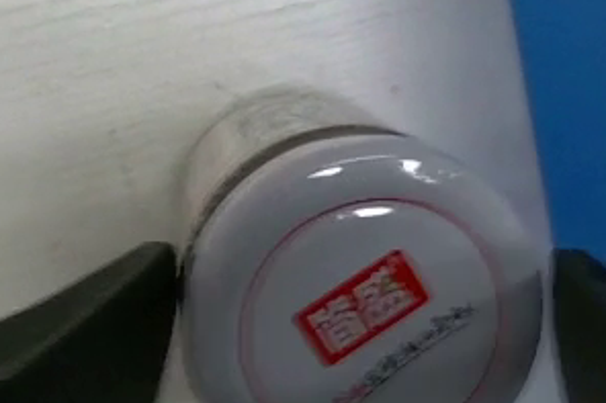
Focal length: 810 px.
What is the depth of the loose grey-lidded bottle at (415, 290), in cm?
13.7
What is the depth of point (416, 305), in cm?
13.2
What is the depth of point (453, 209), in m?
0.130
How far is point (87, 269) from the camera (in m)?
0.210
